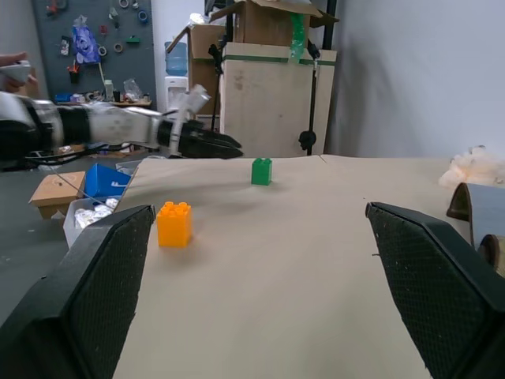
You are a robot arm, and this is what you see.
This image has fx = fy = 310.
What gripper opening do I need for the green cube near (x=262, y=166)?
Answer:
34 mm
open gripper how much for the orange-yellow cube near (x=174, y=220)?
Answer:
36 mm
